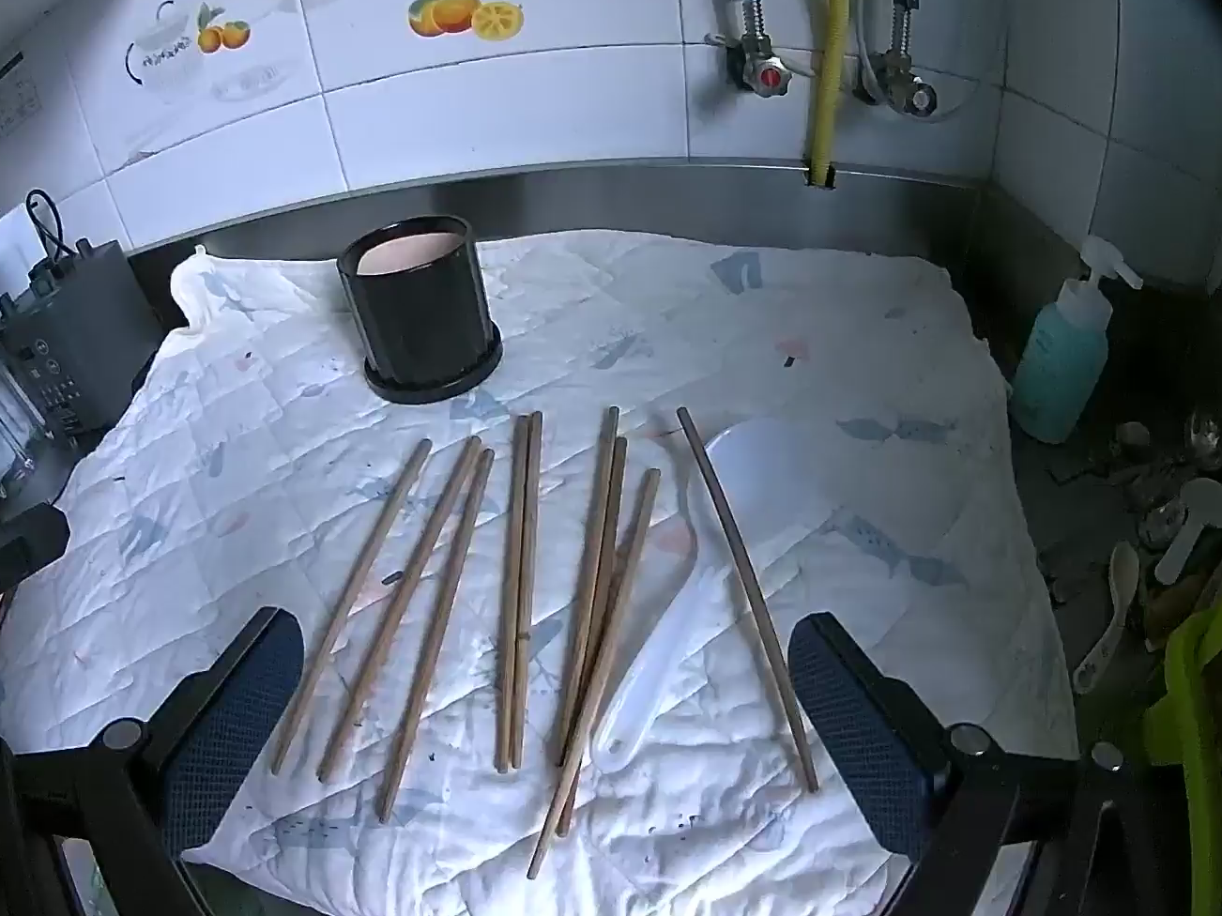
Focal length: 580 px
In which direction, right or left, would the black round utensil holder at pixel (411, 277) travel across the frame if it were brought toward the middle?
right
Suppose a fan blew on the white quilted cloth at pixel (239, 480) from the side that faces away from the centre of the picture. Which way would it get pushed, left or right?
right
